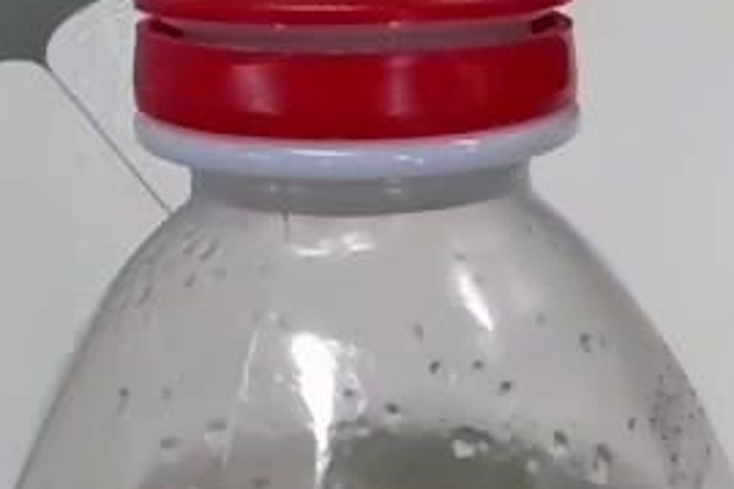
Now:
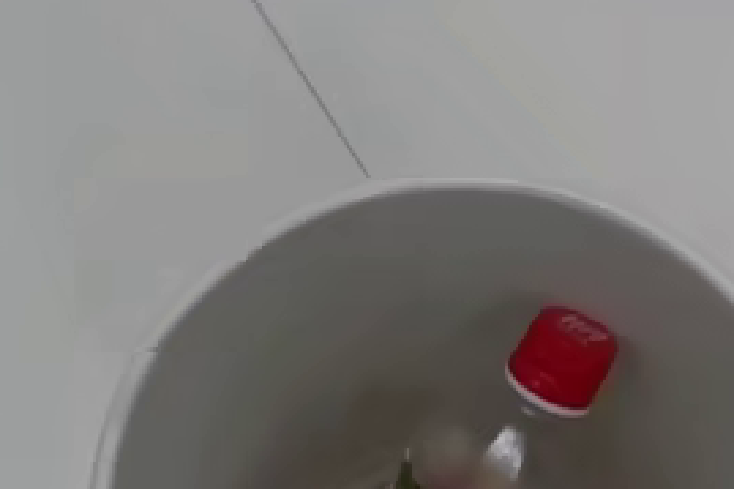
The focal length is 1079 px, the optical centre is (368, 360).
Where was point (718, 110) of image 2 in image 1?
[676, 254]
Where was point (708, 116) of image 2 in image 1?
[666, 262]
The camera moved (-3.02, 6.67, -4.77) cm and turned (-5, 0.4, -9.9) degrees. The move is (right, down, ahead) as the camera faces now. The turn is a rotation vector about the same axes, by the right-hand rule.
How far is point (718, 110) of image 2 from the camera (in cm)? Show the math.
Match in image 1: (676, 254)
Lens distortion: small
With the camera's turn undone = (676, 254) rotated by (5, -0.4, 9.9) degrees = (693, 213)
Shift in y = 213 - 110 = 103 px
Pixels from centre = 213 - 360 = -147 px
Depth = (focal length * move down - pixels from centre * move ahead) / shift = (1079 * 6.67 - (-147) * (-4.77)) / 103 = (7196.93 - 701.19) / 103 = 6495.74 / 103 = 63.1 cm
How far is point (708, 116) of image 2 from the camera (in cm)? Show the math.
Match in image 1: (666, 262)
Lens distortion: small
With the camera's turn undone = (666, 262) rotated by (5, -0.4, 9.9) degrees = (681, 220)
Shift in y = 220 - 116 = 104 px
Pixels from centre = 220 - 360 = -140 px
Depth = (focal length * move down - pixels from centre * move ahead) / shift = (1079 * 6.67 - (-140) * (-4.77)) / 104 = (7196.93 - 667.8) / 104 = 6529.13 / 104 = 62.8 cm
